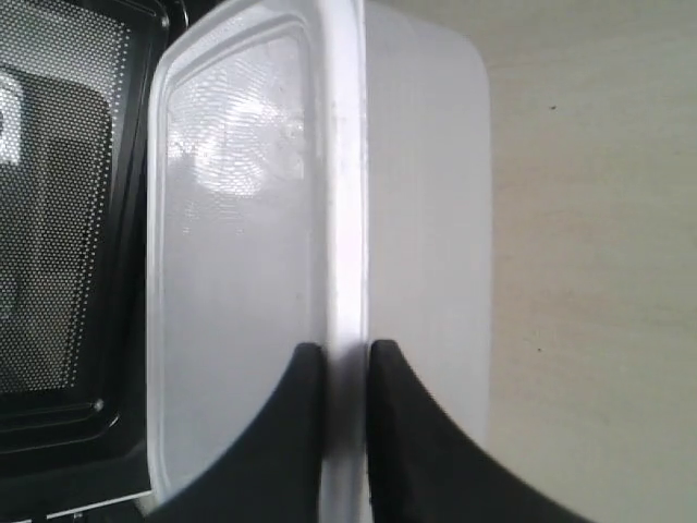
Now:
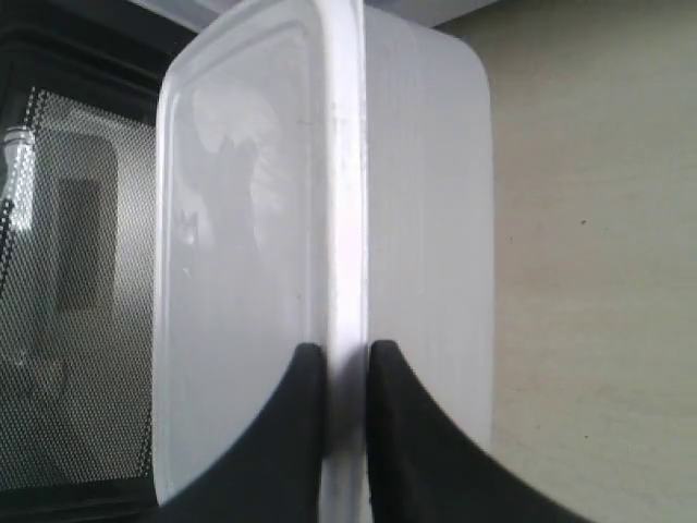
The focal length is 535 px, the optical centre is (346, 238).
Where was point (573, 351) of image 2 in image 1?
[525, 257]
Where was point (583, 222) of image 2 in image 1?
[548, 108]
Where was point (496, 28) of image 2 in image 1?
out of view
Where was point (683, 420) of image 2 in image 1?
[642, 334]
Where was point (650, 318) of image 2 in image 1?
[615, 219]
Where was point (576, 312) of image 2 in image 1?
[532, 213]
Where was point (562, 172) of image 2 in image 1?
[528, 47]
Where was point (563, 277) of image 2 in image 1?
[520, 173]
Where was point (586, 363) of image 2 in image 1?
[538, 271]
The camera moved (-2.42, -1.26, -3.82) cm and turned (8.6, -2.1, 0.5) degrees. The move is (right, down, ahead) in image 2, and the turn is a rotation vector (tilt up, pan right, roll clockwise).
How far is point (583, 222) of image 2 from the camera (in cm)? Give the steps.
Same point in image 1: (548, 108)
Lens distortion: small
With the camera's turn undone = (548, 108) rotated by (-8.6, 2.1, -0.5) degrees = (565, 188)
Disparity in y = 188 - 222 = -34 px
Pixels from centre = 188 - 238 = -50 px
Depth = (focal length * move down - pixels from centre * move ahead) / disparity = (535 * (-1.26) - (-50) * (-3.82)) / (-34) = (-674.1 - 191) / (-34) = -865.1 / (-34) = 25.4 cm
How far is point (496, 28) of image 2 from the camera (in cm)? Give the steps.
Same point in image 1: out of view, so can't triangulate
Depth: about 31.3 cm
